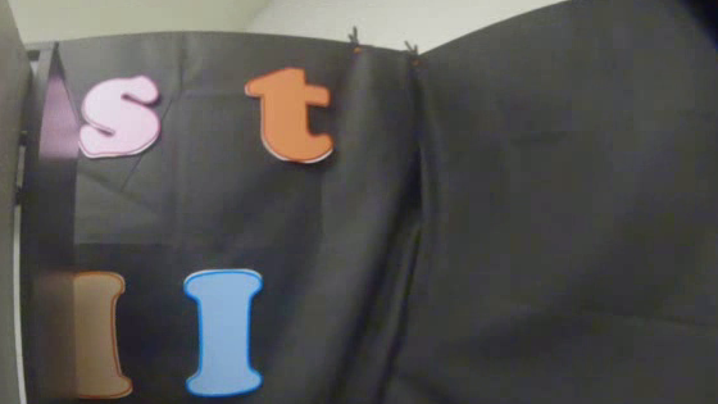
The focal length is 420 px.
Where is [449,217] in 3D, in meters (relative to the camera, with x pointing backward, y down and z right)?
(-0.813, 0.026, 0.177)

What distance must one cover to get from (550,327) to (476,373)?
17.9cm

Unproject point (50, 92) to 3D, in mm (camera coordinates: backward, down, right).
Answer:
(-352, -158, -303)

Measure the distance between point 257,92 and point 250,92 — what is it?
0.012 metres

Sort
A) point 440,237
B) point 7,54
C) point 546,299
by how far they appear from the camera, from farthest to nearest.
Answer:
1. point 440,237
2. point 546,299
3. point 7,54

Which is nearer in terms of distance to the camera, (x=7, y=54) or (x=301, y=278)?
(x=7, y=54)

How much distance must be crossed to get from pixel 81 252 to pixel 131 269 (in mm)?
104

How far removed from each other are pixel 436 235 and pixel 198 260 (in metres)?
0.464

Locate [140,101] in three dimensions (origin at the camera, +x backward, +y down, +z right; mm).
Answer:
(-727, -245, -396)

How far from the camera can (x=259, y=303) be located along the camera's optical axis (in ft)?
2.435

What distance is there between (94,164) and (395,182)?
0.576 m

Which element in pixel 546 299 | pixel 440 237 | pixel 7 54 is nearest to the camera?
pixel 7 54

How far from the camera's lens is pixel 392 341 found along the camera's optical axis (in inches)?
32.86

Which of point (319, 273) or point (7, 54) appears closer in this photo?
point (7, 54)

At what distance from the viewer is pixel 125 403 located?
616mm

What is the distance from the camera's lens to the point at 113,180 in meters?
0.683

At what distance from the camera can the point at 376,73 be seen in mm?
880

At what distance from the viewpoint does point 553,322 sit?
60.2 centimetres

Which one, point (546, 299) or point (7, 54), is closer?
point (7, 54)

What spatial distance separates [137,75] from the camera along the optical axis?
28.96 inches

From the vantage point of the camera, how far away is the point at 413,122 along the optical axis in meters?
0.879

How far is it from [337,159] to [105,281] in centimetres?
51.6

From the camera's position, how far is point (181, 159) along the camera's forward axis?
2.386ft
